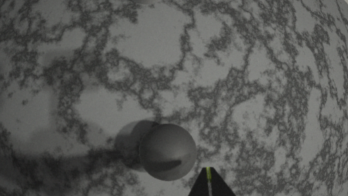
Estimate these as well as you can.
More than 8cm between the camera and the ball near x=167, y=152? Yes
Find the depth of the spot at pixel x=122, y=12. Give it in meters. 0.220m
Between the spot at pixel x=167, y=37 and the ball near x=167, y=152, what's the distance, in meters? 0.139m
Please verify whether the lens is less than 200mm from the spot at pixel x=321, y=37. No
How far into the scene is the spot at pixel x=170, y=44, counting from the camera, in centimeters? 22.7cm
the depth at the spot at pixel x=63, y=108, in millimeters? 192mm
